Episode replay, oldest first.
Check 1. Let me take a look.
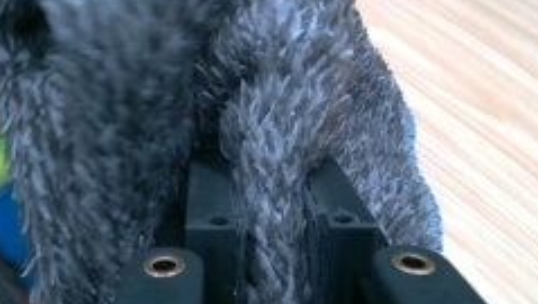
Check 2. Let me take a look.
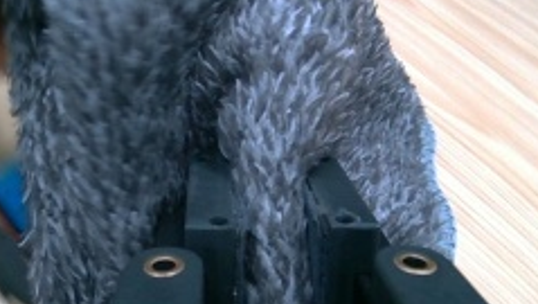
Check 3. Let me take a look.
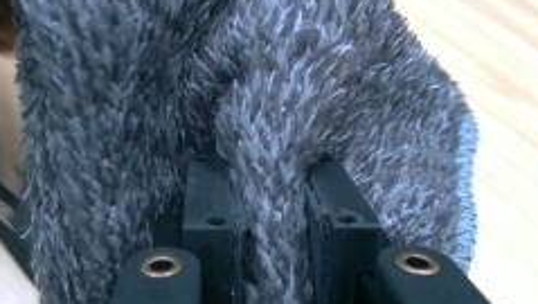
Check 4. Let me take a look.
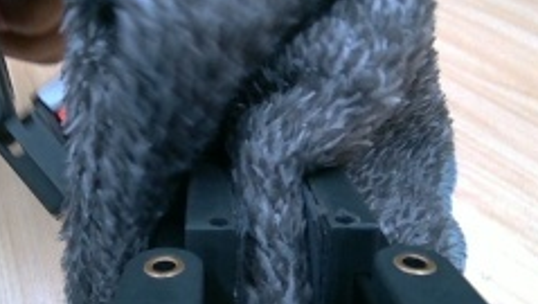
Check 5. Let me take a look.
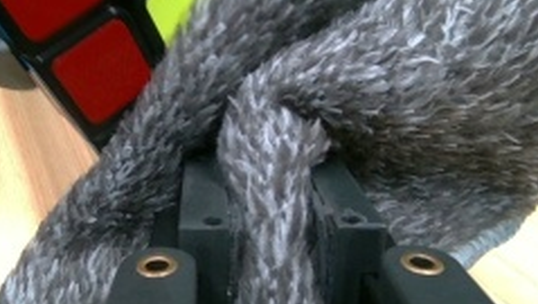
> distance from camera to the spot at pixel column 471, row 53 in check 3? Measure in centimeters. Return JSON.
{"answer_cm": 33}
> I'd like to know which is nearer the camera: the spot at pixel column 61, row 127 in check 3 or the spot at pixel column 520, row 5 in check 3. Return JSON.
{"answer": "spot at pixel column 61, row 127 in check 3"}
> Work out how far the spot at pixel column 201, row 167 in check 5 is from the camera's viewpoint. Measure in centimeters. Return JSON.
{"answer_cm": 8}
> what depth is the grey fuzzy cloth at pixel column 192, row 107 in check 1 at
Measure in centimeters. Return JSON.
{"answer_cm": 9}
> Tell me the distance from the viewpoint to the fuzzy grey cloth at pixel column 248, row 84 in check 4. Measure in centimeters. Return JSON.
{"answer_cm": 9}
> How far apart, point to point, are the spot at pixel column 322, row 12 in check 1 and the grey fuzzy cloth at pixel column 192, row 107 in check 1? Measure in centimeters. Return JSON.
{"answer_cm": 3}
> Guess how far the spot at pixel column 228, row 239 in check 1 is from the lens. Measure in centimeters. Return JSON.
{"answer_cm": 7}
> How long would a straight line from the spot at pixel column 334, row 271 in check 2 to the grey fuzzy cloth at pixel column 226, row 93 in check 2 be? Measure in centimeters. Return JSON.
{"answer_cm": 4}
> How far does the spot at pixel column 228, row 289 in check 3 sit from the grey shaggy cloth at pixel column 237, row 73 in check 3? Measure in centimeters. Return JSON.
{"answer_cm": 4}
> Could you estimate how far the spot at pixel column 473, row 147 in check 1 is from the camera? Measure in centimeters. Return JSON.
{"answer_cm": 28}
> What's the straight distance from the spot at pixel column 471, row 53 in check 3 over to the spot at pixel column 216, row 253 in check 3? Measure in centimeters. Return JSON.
{"answer_cm": 31}
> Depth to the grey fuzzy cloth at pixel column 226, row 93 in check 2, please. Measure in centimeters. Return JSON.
{"answer_cm": 9}
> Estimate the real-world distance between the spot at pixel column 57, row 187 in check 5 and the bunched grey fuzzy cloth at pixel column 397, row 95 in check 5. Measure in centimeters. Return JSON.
{"answer_cm": 17}
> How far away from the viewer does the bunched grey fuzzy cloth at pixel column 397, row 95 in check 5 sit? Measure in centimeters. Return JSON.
{"answer_cm": 8}
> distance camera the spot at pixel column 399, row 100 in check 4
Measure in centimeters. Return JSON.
{"answer_cm": 10}
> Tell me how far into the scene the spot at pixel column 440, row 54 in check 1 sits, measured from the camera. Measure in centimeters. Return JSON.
{"answer_cm": 35}
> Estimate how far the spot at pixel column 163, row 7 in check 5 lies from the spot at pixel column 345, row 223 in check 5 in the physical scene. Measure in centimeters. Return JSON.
{"answer_cm": 8}
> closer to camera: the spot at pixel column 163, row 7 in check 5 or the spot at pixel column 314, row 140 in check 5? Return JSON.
{"answer": "spot at pixel column 314, row 140 in check 5"}
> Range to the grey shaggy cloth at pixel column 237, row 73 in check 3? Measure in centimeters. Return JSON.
{"answer_cm": 9}
